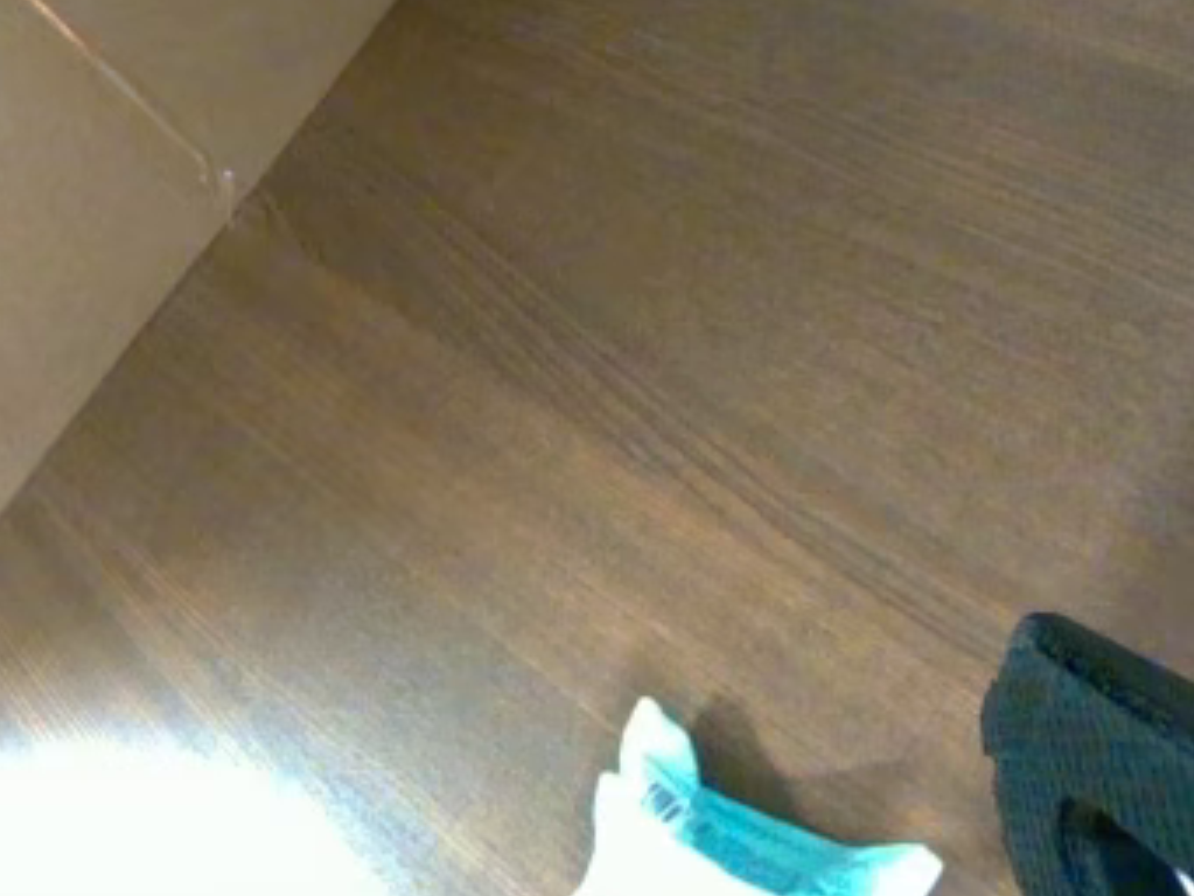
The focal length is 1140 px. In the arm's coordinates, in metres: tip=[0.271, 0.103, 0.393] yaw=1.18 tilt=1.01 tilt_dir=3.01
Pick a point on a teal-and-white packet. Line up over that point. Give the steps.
Teal-and-white packet: pixel (691, 855)
Where the gripper would land: (839, 854)
Error right in the picture ≈ -0.050 m
Error up in the picture ≈ 0.000 m
Picture right, in the arm's axes = (cos(yaw), sin(yaw)) = (cos(1.18), sin(1.18)) = (0.381, 0.925)
Picture up, in the arm's axes = (-sin(yaw), cos(yaw)) = (-0.925, 0.381)
Move = error right × picture right + error up × picture up = -0.050 × (0.381, 0.925) + 0.000 × (-0.925, 0.381) = (-0.019, -0.046) m
Target = tip + move = (0.271, 0.103) + (-0.019, -0.046) = (0.252, 0.057) m
Length of the move = √((-0.019)² + (-0.046)²) = 0.050 m
Lined up before moving (within 0.02 m)? 0.050 ≥ 0.02, so no
